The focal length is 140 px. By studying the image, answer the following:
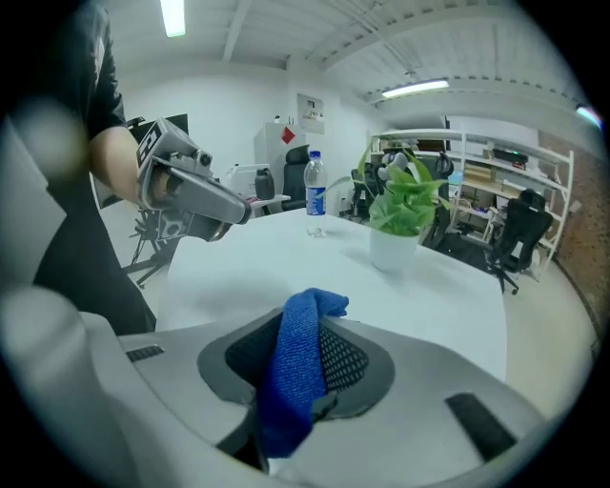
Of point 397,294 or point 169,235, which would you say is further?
point 397,294

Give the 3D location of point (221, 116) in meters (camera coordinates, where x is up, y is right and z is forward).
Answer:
(1.588, -1.046, 1.391)

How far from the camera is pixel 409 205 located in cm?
18.1

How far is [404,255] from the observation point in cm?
22.5

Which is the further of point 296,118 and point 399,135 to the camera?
point 399,135

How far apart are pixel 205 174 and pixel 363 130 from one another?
366.0 centimetres

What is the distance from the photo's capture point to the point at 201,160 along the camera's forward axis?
0.534 ft

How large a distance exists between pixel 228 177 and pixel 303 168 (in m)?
0.708

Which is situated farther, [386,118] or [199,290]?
[386,118]

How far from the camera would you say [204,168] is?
17.1cm

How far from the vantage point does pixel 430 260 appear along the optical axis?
27.4 cm

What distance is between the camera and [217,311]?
194 millimetres

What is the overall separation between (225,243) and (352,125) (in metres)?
3.241

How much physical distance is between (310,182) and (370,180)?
7.844 ft

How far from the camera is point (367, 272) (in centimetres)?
26.5

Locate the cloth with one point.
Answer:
(295,367)

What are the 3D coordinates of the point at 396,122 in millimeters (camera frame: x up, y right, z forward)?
(3187, 2579, 2881)

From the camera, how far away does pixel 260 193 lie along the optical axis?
0.963m
